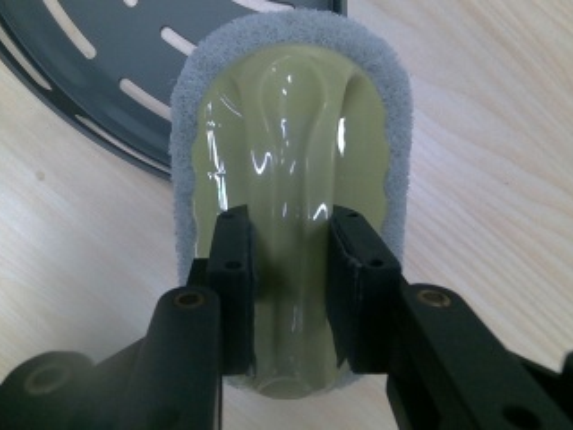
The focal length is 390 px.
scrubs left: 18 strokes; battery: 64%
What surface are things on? Light wood-grain surface
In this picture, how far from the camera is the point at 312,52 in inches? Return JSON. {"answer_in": 4.2}
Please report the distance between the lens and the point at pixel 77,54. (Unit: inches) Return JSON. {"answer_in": 9.0}
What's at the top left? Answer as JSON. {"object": "dark slotted rack"}
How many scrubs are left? 18 strokes
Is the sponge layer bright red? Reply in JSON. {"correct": false, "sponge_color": "blue-grey"}
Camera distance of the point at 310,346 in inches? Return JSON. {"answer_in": 4.2}
